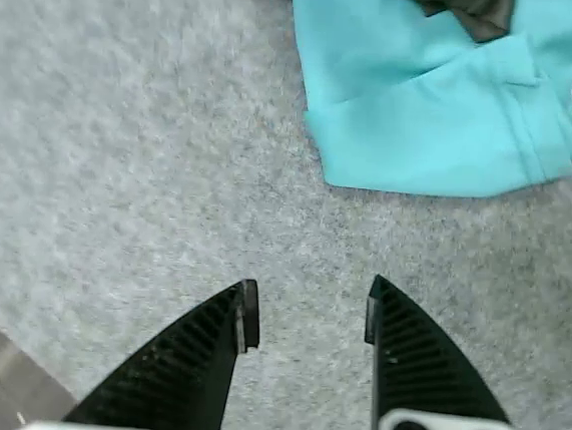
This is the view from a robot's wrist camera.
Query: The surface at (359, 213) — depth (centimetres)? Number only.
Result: 22.9
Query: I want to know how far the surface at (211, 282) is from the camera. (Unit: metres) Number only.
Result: 0.240
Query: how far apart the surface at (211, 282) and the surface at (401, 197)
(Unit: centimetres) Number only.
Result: 10.7
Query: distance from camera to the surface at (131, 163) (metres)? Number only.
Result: 0.237
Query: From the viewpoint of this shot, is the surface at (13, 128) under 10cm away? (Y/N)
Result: N
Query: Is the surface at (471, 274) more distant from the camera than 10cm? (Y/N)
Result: Y
